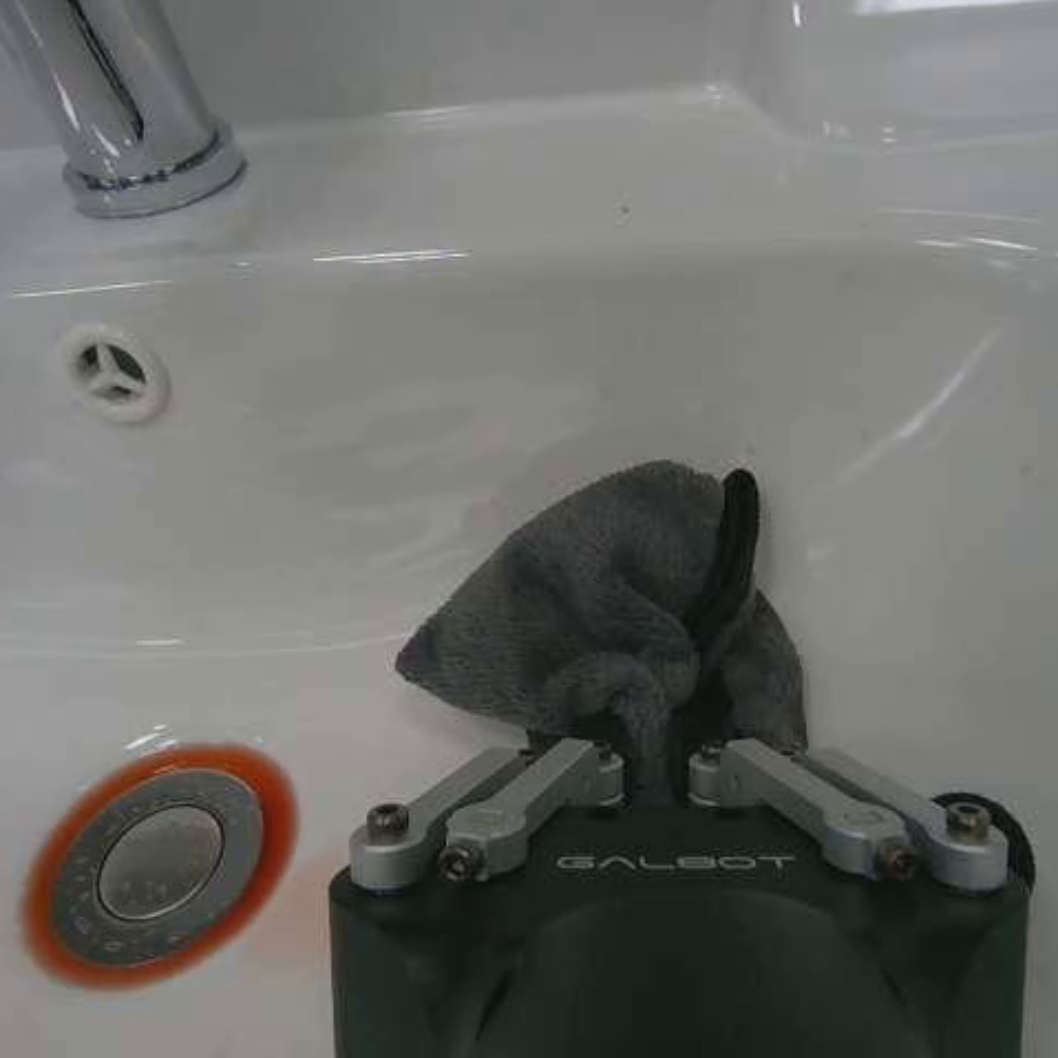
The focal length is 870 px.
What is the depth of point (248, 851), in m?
0.241
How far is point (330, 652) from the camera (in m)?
0.273
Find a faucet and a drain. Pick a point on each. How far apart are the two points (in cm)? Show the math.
Faucet: pixel (118, 98), depth: about 22.7 cm
Drain: pixel (157, 862), depth: about 24.1 cm
Gap across the image: about 20.8 cm
Depth gap = 24.1 - 22.7 = 1.4 cm
Straight-line distance = sqrt(gap across the image^2 + depth gap^2) = sqrt(20.8^2 + 1.4^2) = 20.8 cm
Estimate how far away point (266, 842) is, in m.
0.243
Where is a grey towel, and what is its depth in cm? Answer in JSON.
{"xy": [615, 619], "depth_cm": 20.6}
